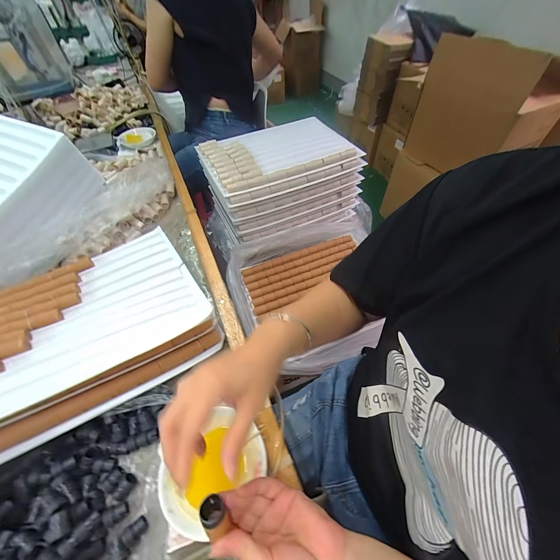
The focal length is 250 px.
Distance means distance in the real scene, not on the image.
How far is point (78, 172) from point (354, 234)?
30.88 inches

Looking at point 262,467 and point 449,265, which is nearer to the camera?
point 449,265

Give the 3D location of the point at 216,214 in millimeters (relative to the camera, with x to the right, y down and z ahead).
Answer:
(-254, -262, 988)

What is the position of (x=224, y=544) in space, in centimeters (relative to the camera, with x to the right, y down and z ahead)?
(-4.6, 22.3, 20.8)

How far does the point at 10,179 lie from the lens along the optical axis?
1.525 ft

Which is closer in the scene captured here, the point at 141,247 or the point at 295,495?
the point at 295,495

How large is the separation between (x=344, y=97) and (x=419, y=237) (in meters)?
2.375

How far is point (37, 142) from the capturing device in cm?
49.7

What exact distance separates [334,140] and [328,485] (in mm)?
900

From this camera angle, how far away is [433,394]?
216 mm

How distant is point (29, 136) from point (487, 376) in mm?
821

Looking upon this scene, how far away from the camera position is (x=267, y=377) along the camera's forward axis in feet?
0.769

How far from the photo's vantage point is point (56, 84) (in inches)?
27.69

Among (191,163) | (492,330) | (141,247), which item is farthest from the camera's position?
(191,163)

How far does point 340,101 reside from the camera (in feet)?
7.002

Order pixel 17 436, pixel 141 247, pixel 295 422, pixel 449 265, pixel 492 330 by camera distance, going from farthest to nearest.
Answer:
1. pixel 141 247
2. pixel 295 422
3. pixel 17 436
4. pixel 449 265
5. pixel 492 330

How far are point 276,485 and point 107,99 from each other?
4.554 feet

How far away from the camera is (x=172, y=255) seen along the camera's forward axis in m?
0.509

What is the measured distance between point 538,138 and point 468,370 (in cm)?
141.6

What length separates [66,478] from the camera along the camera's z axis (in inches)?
12.29

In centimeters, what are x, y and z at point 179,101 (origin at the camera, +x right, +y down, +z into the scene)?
(-55.7, -98.9, 136.5)

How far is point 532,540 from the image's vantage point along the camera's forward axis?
14.9 centimetres
